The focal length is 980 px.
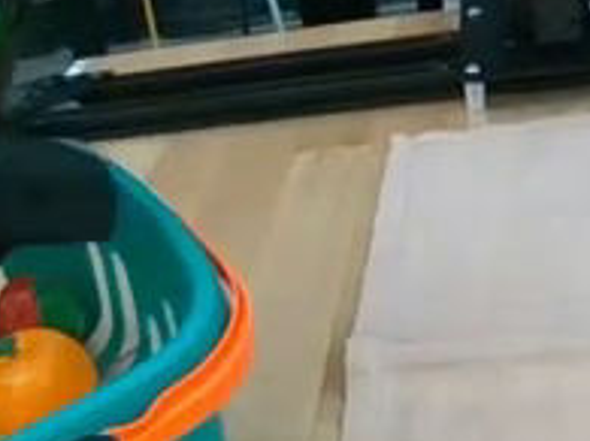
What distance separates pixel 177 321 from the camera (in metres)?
0.361

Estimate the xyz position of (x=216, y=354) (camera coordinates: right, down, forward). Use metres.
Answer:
(-0.024, 0.041, 0.296)

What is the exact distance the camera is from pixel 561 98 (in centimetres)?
60.6

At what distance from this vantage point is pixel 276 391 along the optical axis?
1.351 feet

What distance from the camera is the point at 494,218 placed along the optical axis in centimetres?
49.7

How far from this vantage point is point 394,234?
50.3 centimetres

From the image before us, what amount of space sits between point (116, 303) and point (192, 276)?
13.1 cm

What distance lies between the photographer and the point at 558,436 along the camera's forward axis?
13.94 inches

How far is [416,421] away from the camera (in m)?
0.377

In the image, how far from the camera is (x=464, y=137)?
0.581m

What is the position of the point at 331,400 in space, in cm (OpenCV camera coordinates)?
(1.5, 7.5, 40.0)

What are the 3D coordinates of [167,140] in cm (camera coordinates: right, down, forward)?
(-8.5, -5.2, 66.8)

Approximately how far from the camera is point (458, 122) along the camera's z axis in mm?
605
